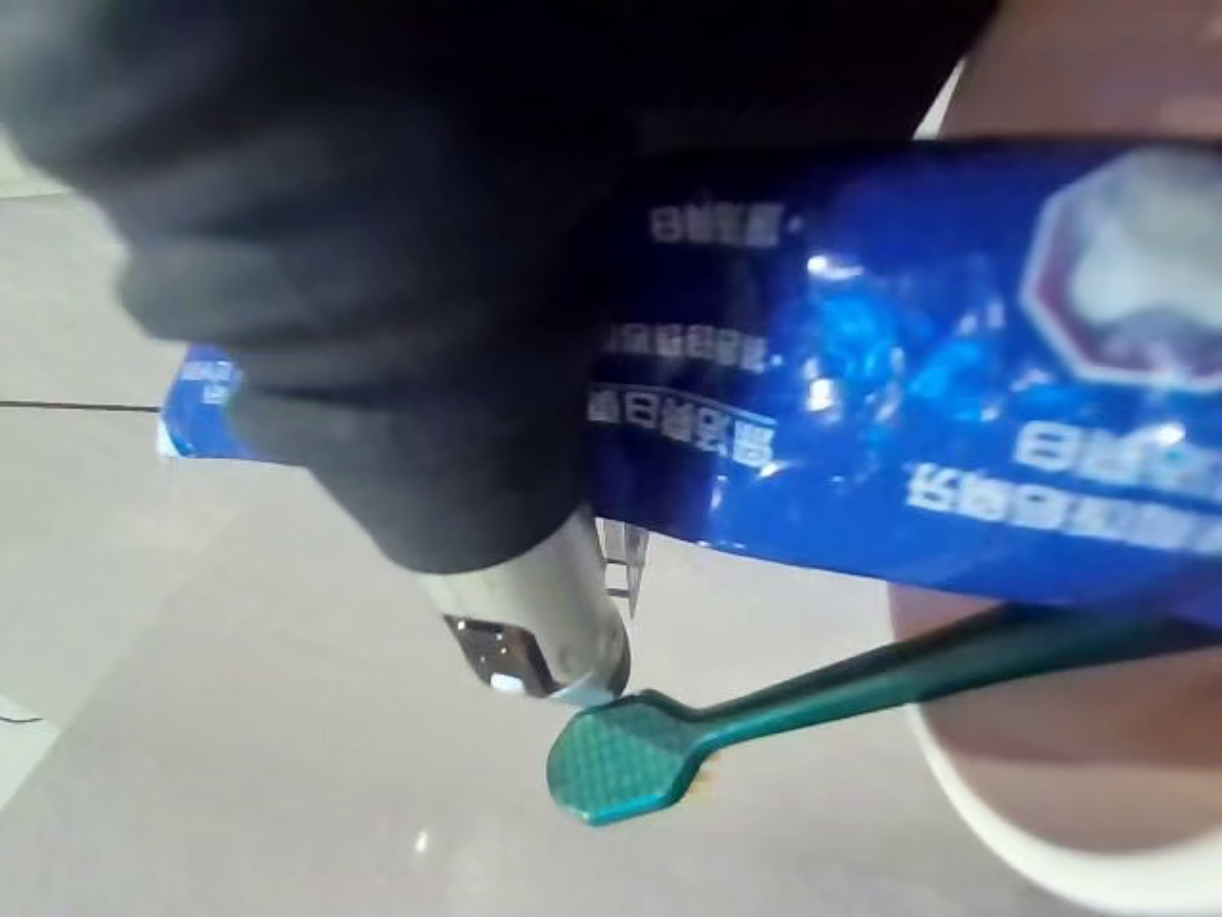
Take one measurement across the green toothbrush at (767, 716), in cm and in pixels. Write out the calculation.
True size: about 8.6 cm
Edge pixels: (548, 781), (1109, 615)
Size in pixels = sqrt((1109 - 548)^2 + (781 - 615)^2) = 585 px
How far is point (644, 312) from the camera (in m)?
0.08
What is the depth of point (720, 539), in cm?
8.5
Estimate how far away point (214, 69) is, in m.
0.03
